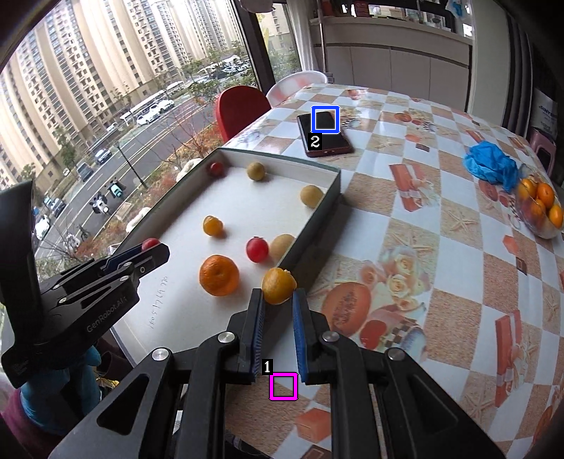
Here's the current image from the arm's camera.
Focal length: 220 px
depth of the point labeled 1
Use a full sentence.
The z-distance from the camera to the point labeled 1 is 6 in.
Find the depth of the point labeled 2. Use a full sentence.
Relative to the camera, the point labeled 2 sits at a depth of 15 in.
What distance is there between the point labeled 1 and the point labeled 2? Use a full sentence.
In the real scene, the point labeled 1 and the point labeled 2 are separated by 17 in, point to point.
